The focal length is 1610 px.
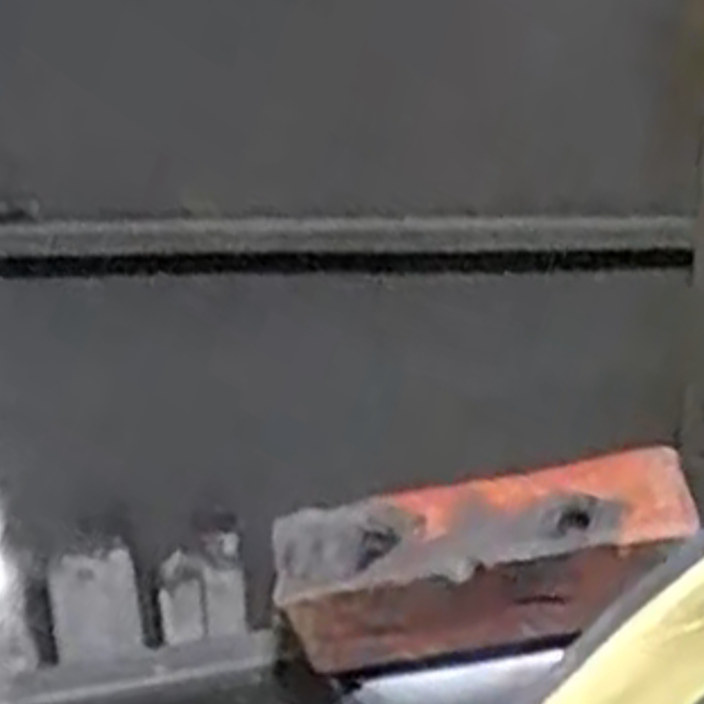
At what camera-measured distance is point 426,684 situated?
0.656m

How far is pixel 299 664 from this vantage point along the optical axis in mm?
672

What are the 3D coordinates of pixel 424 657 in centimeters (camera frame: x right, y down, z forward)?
(2.9, 12.5, 65.5)

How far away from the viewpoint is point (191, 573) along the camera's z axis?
160.8 cm

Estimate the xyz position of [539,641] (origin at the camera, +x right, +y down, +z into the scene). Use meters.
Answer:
(0.076, 0.118, 0.646)

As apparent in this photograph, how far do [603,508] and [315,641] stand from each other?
5.11 inches

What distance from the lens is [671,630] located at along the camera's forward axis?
1.638ft

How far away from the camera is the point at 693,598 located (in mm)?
495

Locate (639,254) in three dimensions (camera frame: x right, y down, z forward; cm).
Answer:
(26.3, -8.9, 147.9)

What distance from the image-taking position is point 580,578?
2.064ft

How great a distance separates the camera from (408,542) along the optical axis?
25.60 inches

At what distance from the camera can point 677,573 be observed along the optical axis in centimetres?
49.9

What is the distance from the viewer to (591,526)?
635mm

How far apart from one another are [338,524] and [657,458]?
137mm

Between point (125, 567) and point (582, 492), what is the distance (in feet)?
3.417

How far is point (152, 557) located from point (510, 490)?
1002 millimetres

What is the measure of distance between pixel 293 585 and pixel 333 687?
0.175 ft
